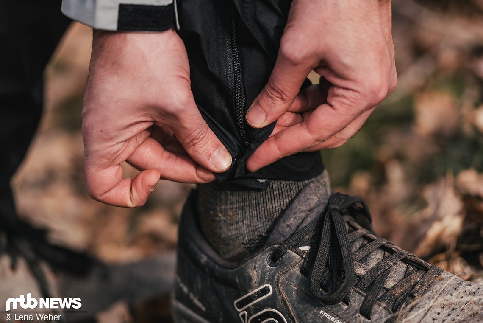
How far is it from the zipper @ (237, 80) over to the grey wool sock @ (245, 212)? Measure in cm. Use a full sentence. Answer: The estimated distance from the grey wool sock @ (245, 212) to the zipper @ (237, 80) is 12.1 cm.
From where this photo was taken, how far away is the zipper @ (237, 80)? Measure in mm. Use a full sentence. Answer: The zipper @ (237, 80) appears at a camera distance of 496 mm.
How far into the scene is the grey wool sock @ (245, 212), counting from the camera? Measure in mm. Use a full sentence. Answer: The camera is separated from the grey wool sock @ (245, 212) by 551 mm.
